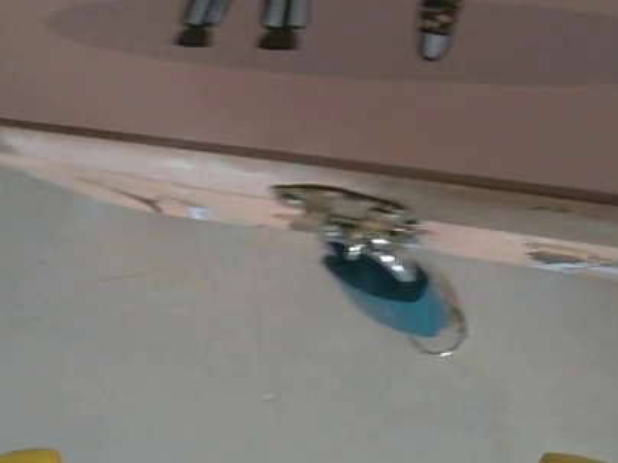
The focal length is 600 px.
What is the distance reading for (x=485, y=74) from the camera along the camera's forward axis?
0.272ft

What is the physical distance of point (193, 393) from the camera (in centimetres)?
17.8

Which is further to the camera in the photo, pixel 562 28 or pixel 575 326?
pixel 575 326

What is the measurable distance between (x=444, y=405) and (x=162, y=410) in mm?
84

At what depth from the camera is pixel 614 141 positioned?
7.7 cm

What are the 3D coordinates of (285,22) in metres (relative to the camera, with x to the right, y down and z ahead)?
(-0.004, -0.032, 0.093)

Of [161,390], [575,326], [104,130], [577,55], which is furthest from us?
[161,390]

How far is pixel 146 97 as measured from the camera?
9.9cm

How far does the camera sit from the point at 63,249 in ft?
0.659

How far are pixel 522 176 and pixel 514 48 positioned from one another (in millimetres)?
18

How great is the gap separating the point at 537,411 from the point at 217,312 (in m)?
0.093

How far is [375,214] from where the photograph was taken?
98mm

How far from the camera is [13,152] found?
0.113m

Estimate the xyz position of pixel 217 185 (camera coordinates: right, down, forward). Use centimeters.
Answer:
(-1.6, -0.8, 10.4)

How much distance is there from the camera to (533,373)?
0.152 metres

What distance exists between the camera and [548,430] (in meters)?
0.149

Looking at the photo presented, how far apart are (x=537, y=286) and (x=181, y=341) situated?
104 millimetres

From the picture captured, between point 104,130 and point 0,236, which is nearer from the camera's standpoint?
point 104,130

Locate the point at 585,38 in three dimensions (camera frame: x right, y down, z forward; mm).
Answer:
(36, -25, 80)

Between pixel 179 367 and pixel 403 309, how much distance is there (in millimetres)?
84

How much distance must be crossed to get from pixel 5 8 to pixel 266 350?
108 mm

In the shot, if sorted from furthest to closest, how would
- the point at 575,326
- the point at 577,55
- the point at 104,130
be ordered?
the point at 575,326
the point at 104,130
the point at 577,55
